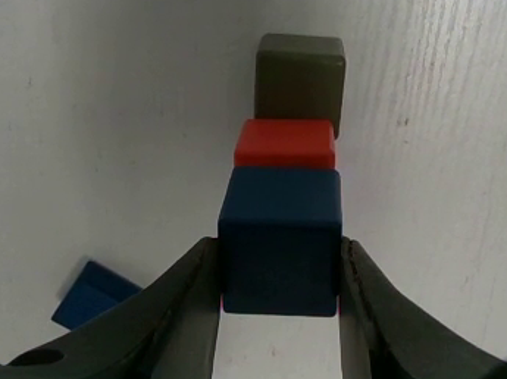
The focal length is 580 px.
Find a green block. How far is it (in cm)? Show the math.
Pixel: (300, 68)
Edge pixels: (256, 80), (342, 87)
Apparent size = √((342 - 256)² + (87 - 80)²) = 86 px
Actual size ≈ 2.8 cm
Distance = focal length · actual size / apparent size = 580 · 2.8 / 86 = 18.9 cm
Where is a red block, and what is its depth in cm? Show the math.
Pixel: (271, 141)
Edge pixels: (237, 143), (334, 143)
Apparent size = 334 - 237 = 97 px
Actual size ≈ 2.9 cm
Distance = focal length · actual size / apparent size = 580 · 2.9 / 97 = 17.3 cm
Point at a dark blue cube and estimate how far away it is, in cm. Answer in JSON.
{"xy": [281, 213], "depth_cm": 14.3}
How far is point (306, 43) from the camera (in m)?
0.198
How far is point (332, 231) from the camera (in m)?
0.141
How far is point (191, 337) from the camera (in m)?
0.096
